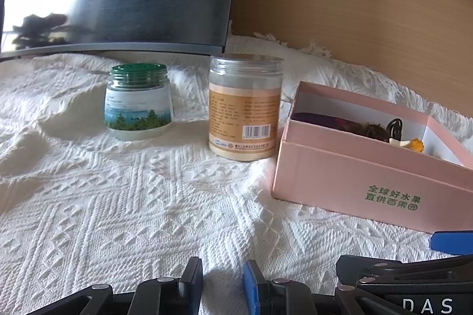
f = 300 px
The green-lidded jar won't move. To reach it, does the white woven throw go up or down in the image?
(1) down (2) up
2
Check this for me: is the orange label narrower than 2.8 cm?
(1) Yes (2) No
2
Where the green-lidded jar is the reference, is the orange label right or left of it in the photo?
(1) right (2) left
1
